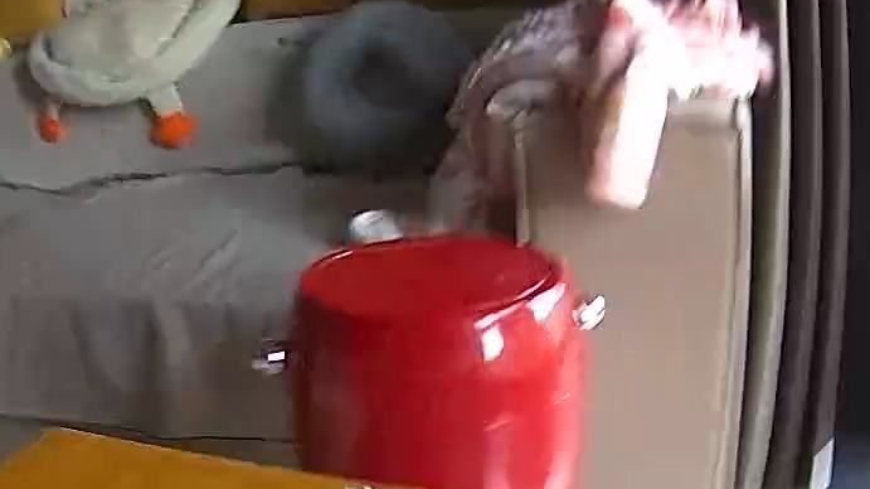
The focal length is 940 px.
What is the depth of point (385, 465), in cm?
74.3
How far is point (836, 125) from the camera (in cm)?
98.7
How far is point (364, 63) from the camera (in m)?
1.526
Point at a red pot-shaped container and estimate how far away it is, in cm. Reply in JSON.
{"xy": [431, 362], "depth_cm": 70.4}
